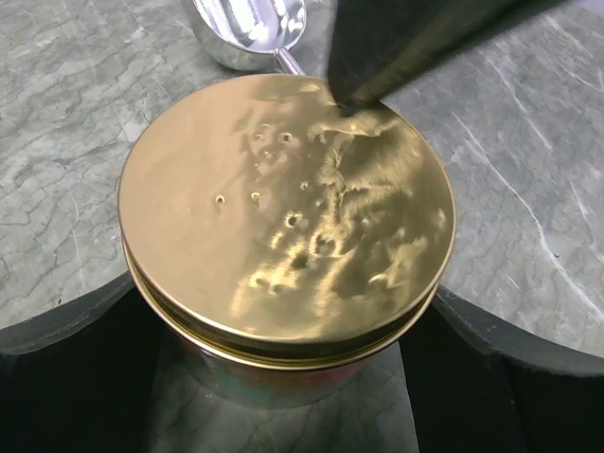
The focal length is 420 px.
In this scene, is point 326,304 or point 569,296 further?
point 569,296

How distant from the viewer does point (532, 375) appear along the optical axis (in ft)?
0.205

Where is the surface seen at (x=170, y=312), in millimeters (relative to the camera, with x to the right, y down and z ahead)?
(-28, 18, 88)

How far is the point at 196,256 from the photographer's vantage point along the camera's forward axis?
87mm

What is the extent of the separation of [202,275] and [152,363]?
58 mm

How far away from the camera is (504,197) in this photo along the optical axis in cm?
20.3

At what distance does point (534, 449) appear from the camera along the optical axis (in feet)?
0.216

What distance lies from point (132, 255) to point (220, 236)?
0.061 feet

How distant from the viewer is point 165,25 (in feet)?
0.791

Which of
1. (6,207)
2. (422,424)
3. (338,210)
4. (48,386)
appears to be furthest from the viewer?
(6,207)

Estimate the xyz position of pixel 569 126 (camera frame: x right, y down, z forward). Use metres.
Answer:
(0.158, -0.059, 0.242)

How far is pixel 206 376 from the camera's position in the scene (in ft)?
0.449

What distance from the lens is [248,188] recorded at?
0.323 feet

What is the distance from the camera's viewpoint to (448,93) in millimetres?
242

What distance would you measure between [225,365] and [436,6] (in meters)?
0.090

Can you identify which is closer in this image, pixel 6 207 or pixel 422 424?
pixel 422 424

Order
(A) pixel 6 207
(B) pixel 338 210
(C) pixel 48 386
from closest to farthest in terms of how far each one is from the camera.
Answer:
(C) pixel 48 386
(B) pixel 338 210
(A) pixel 6 207

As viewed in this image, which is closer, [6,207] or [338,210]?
[338,210]

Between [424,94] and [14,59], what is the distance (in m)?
0.220

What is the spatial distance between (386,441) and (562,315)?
0.306 feet

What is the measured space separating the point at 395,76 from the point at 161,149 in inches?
2.48

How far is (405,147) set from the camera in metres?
0.111

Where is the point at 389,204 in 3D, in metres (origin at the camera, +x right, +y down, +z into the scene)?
(0.021, -0.005, 0.099)
